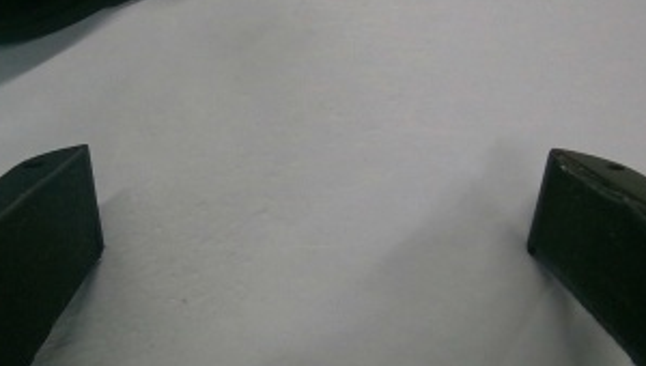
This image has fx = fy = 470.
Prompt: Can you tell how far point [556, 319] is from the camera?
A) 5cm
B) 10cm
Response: B)

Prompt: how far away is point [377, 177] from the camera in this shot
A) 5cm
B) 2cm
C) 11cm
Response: C)

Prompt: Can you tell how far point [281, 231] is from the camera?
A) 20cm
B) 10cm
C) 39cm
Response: B)

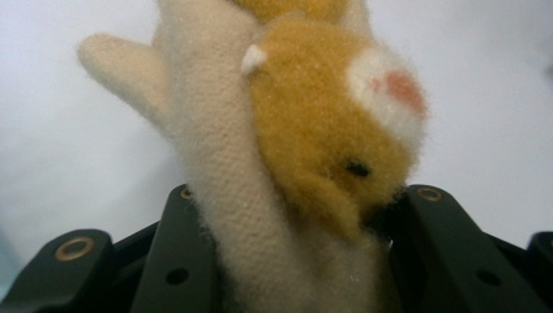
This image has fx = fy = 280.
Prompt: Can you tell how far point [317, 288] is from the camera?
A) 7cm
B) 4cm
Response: A)

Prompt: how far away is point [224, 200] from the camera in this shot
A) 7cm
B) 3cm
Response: A)

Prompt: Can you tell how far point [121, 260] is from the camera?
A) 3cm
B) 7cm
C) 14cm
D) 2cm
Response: B)

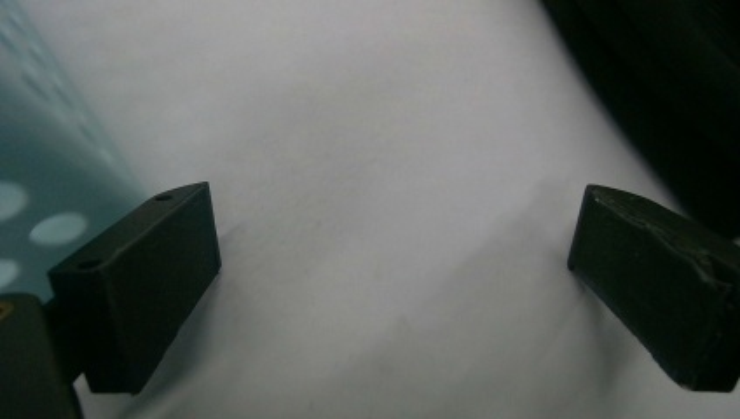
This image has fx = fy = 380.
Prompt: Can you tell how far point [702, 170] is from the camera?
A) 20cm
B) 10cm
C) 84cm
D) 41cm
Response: B)

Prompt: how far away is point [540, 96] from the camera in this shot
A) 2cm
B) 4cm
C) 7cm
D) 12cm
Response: D)

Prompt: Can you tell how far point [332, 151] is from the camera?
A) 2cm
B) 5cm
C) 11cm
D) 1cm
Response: C)

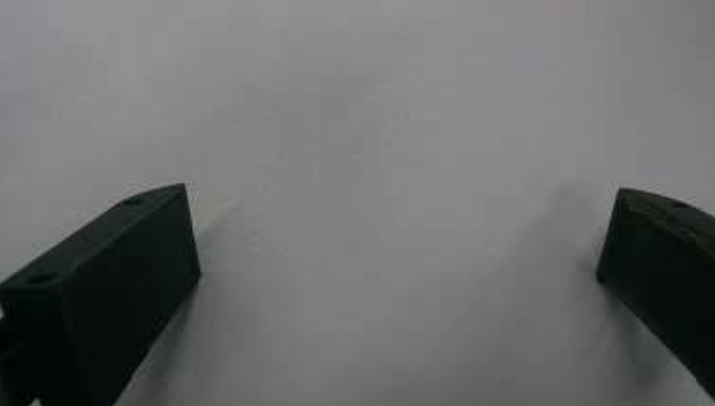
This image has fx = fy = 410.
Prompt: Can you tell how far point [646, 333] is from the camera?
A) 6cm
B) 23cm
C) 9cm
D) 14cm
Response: C)

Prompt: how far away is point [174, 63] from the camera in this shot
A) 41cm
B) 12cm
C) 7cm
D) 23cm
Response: B)

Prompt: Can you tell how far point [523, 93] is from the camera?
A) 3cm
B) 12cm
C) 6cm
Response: B)

